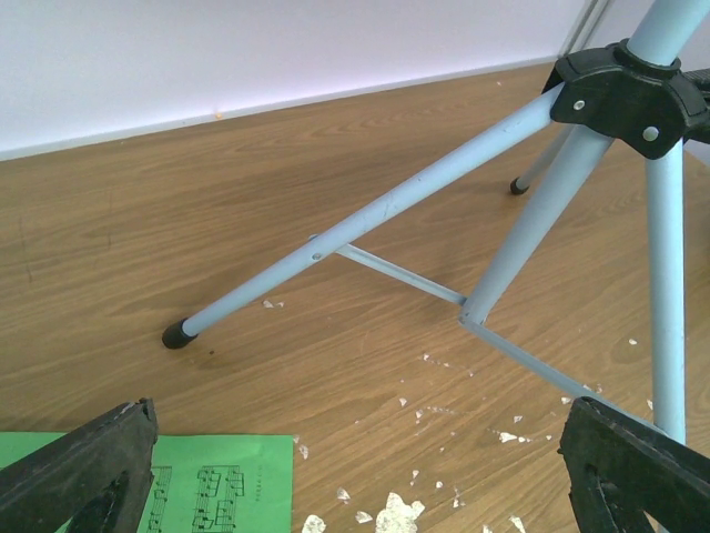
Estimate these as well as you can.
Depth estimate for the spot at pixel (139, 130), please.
approximately 48.2 centimetres

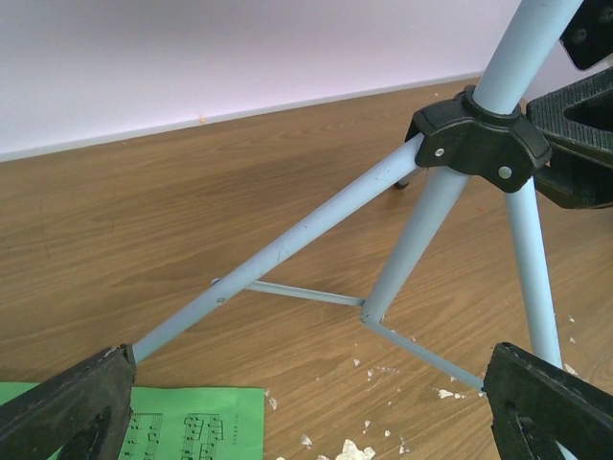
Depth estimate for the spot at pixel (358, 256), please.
approximately 42.3 centimetres

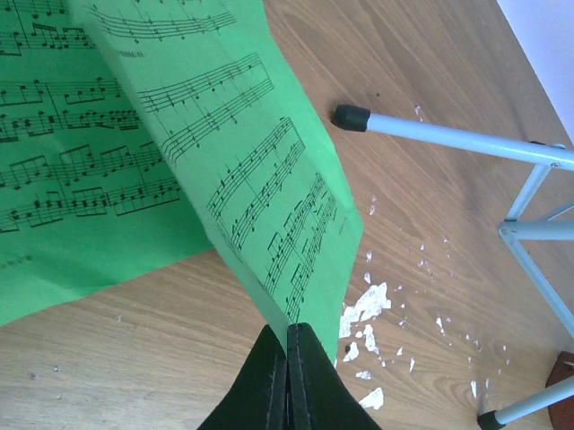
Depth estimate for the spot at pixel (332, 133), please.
approximately 27.8 centimetres

